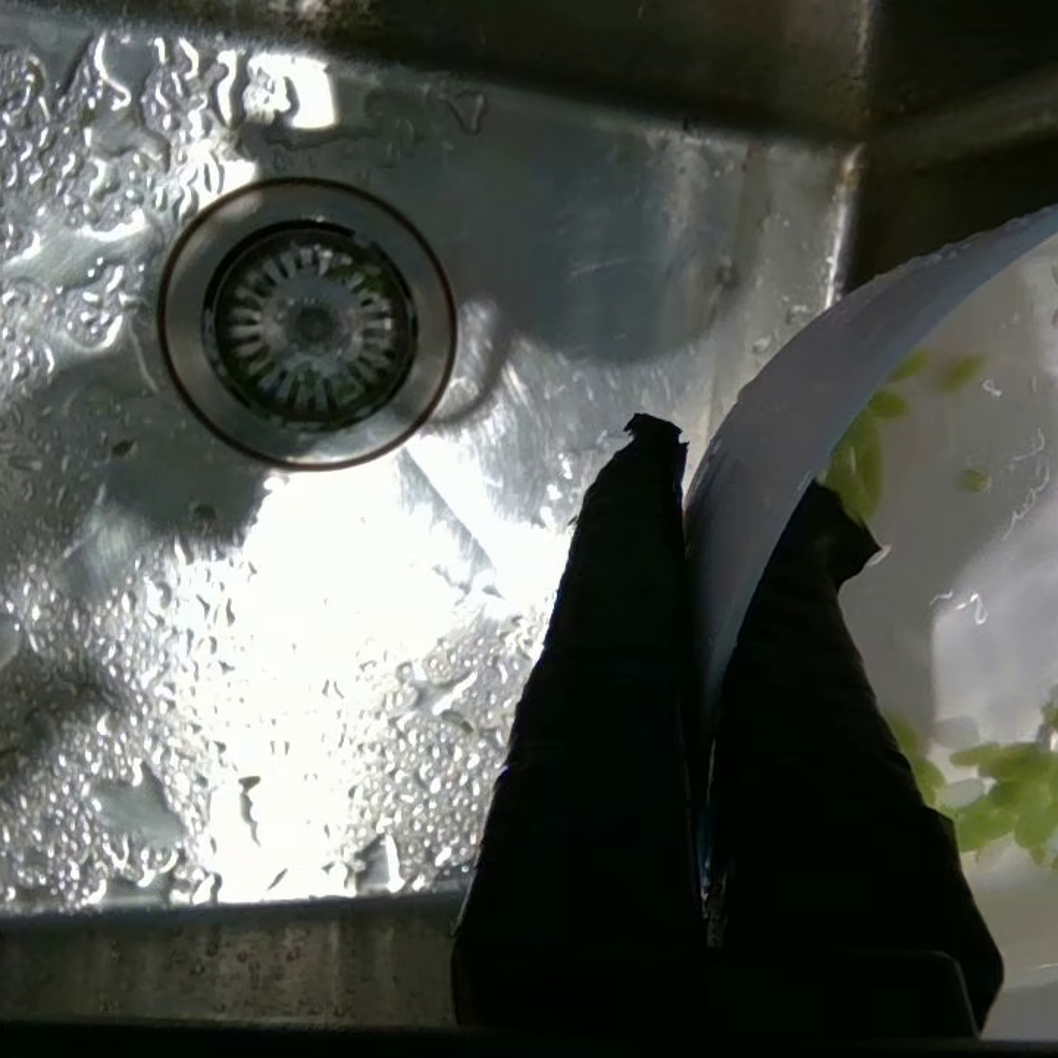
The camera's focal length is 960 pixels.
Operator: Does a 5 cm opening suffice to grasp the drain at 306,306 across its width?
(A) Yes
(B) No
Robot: B
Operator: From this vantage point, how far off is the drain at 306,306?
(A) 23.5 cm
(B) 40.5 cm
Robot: B
